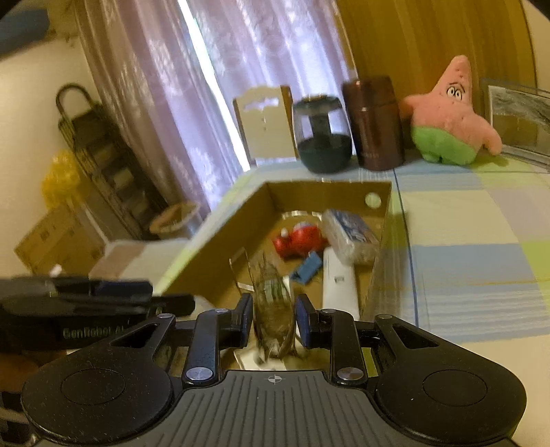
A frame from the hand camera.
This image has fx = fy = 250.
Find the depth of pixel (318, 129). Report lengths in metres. 0.505
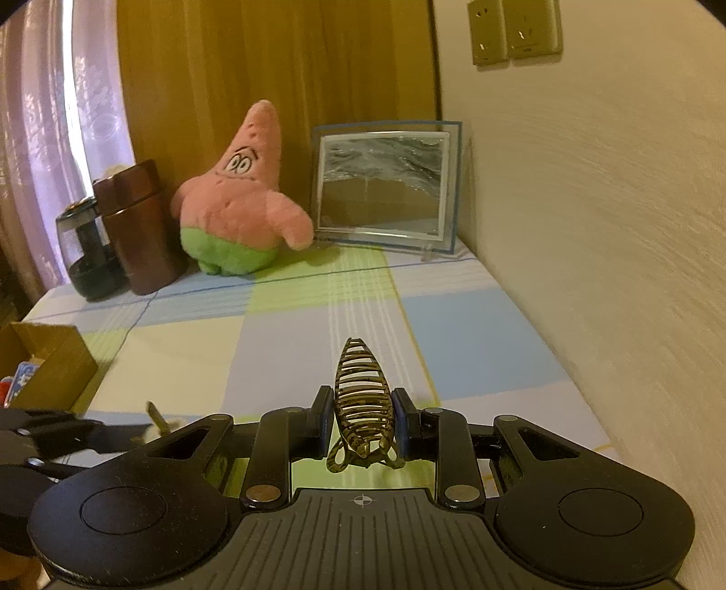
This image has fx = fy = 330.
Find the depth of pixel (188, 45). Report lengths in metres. 0.342
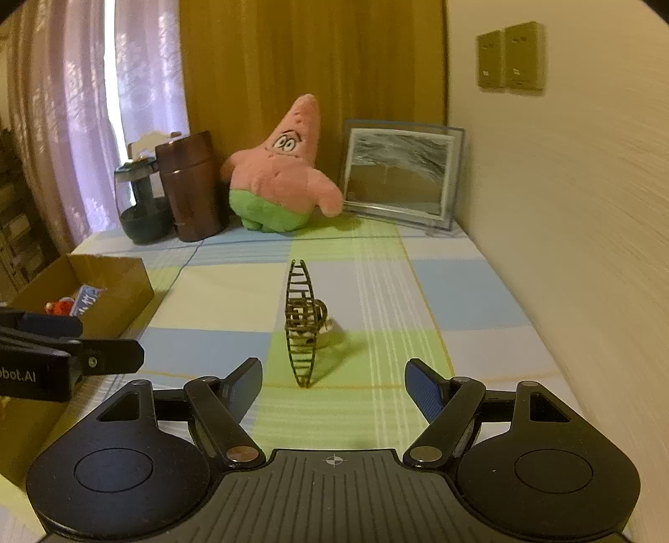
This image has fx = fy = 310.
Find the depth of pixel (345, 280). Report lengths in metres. 0.398
